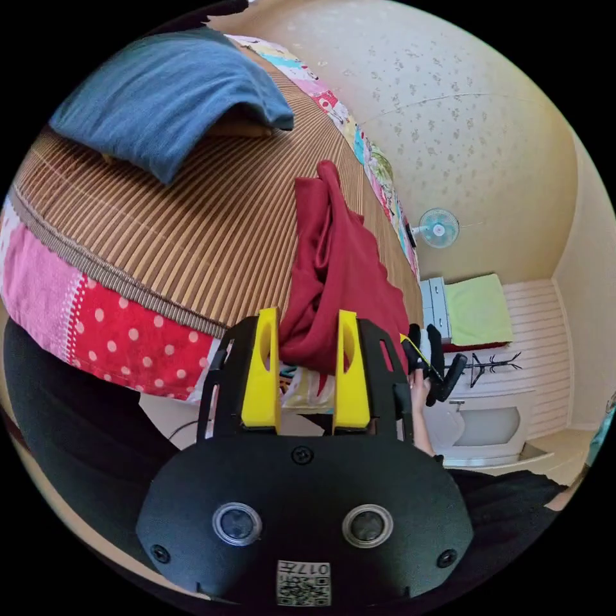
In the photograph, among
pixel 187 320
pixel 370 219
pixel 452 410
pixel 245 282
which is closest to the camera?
pixel 187 320

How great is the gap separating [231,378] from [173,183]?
177mm

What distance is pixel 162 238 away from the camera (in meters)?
0.106

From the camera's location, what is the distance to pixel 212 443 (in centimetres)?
4.6

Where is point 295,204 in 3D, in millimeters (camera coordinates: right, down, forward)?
(-21, -164, 242)

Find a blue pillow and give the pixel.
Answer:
(173, 96)

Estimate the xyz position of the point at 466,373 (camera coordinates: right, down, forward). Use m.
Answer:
(2.134, 0.806, 1.841)

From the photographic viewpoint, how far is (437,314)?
2.074 meters

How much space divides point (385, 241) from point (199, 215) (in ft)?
2.447

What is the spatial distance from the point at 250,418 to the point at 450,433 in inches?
115.44

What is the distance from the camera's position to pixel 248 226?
0.565 ft

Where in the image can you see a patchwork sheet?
(122, 333)

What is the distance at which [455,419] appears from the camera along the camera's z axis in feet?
5.511

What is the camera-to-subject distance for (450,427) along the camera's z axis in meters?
1.682

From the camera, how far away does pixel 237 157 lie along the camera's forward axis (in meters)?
0.166

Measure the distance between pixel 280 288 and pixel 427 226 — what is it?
1.827 metres

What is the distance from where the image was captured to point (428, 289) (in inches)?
89.93

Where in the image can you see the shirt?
(333, 256)

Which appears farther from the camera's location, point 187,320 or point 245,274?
point 245,274

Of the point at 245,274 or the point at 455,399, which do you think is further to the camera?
the point at 455,399
